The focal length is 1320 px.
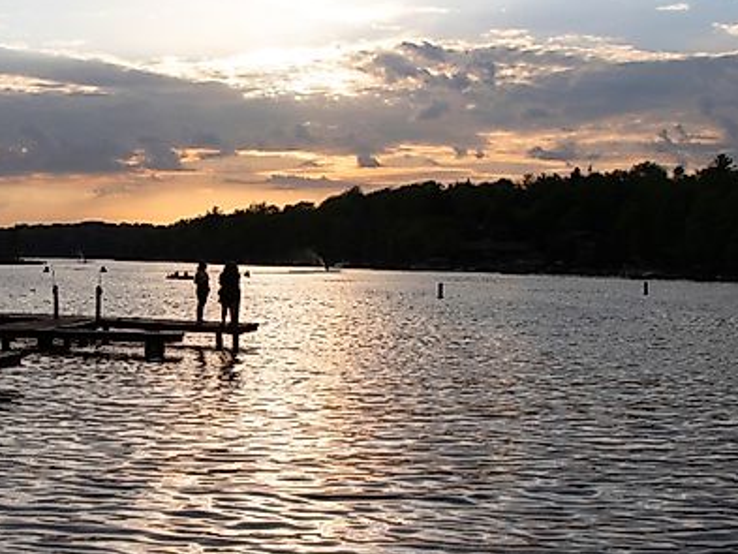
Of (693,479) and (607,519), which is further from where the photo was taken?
(693,479)

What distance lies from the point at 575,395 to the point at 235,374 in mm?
9063

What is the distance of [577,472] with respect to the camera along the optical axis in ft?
63.3

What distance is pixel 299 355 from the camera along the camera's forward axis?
4305 centimetres

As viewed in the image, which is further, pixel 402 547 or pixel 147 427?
pixel 147 427

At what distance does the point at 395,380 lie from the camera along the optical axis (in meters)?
34.6

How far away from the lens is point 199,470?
1848 cm

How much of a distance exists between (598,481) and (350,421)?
7332 millimetres

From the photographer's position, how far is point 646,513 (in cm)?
1618

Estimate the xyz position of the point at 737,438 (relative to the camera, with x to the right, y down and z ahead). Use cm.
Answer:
(636, 281, 2370)

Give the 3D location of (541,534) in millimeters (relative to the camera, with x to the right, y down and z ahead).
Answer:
(1881, 2824, 14764)

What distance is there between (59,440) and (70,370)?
44.8ft

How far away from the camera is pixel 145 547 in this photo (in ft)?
43.6

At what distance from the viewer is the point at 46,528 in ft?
46.2

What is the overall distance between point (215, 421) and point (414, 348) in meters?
24.4

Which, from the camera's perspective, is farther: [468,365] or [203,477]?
[468,365]

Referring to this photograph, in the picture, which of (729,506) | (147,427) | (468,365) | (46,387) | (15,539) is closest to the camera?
(15,539)

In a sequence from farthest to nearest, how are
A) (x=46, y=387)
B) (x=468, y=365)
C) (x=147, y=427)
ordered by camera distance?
1. (x=468, y=365)
2. (x=46, y=387)
3. (x=147, y=427)

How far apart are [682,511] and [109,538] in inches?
277

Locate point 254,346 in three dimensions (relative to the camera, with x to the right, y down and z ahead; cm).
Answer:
(-406, 246, 4665)

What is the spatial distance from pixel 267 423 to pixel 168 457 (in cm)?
482

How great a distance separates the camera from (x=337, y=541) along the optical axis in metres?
14.0

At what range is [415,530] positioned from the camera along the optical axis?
48.5 feet
